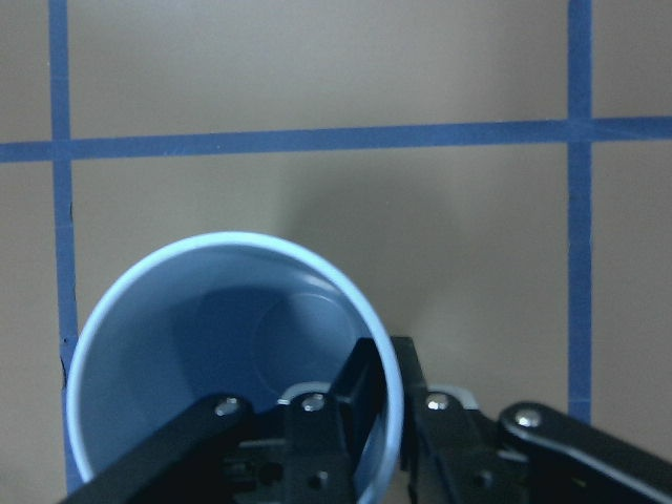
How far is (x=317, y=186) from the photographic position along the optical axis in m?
0.22

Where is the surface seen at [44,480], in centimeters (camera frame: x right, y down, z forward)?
(-14.3, 11.0, 23.5)

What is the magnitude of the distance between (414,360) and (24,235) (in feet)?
0.66

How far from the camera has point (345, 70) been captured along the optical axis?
0.21 meters

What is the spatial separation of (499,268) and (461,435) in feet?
0.41

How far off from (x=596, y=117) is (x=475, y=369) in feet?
0.39

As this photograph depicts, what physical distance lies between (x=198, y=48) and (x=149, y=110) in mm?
36

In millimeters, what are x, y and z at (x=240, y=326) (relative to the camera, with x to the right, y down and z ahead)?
(-40, 30, 200)

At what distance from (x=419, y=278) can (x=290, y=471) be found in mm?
138

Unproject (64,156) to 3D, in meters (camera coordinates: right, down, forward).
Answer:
(-0.130, -0.046, 0.231)

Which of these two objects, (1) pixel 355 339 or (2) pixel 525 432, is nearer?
(2) pixel 525 432

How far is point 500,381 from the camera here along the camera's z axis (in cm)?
21.1

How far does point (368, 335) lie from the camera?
203 mm

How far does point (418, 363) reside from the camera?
5.31 inches

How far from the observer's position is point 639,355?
0.20 meters

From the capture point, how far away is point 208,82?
222 mm

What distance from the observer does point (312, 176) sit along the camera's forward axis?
0.715 feet

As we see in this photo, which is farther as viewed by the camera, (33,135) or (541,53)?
(33,135)

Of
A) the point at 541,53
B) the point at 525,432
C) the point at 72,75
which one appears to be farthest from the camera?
the point at 72,75

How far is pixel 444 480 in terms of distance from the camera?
0.279 feet

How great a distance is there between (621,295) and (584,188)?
48 millimetres

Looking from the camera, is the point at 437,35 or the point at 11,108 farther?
the point at 11,108

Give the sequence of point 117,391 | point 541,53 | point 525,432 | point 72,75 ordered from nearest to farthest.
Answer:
point 525,432, point 117,391, point 541,53, point 72,75
